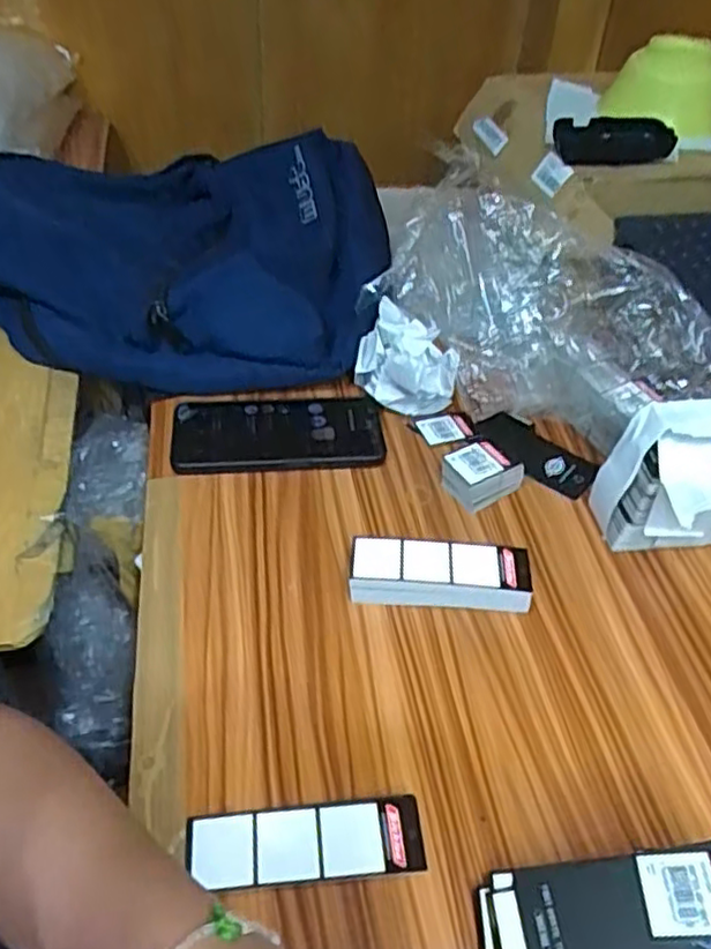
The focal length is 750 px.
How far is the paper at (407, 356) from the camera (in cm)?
62.9
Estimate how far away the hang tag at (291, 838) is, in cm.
38.3
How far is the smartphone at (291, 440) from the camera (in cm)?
61.4
